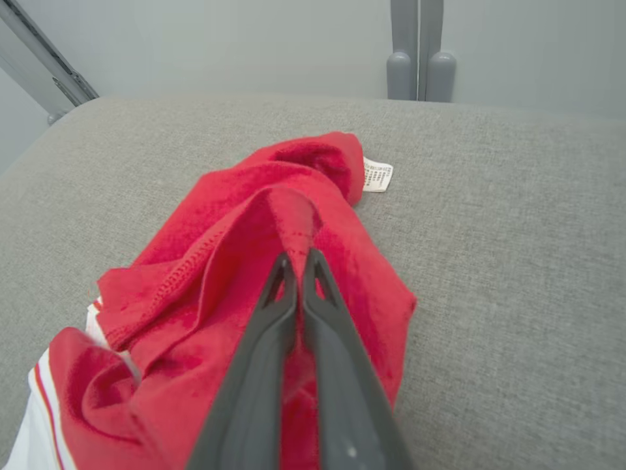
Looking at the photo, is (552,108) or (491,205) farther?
(552,108)

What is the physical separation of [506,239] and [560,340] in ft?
0.181

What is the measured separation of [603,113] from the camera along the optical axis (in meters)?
0.476

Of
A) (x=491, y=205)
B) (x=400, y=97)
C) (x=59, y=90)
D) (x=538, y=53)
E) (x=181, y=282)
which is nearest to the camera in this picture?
(x=181, y=282)

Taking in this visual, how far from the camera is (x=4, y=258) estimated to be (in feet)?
0.923

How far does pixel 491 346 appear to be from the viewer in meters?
0.154

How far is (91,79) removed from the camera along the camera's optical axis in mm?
930

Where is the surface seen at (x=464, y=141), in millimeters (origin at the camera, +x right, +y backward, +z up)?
(107, -235, 66)

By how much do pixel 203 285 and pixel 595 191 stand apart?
21.9 cm

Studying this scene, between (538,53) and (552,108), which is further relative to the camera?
(552,108)

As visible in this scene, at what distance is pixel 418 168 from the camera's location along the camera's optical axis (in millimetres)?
226

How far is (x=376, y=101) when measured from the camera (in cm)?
29.9

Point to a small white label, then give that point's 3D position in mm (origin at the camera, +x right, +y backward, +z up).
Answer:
(376, 175), at (44, -227, 41)

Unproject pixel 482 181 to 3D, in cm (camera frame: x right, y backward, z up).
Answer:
(10.5, -20.8, 3.3)

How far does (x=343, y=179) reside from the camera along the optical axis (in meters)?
0.196

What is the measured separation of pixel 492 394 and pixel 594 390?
0.040 meters

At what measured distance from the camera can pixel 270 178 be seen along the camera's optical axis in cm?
16.7

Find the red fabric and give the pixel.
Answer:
(294, 215)

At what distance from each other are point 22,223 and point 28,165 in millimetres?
133
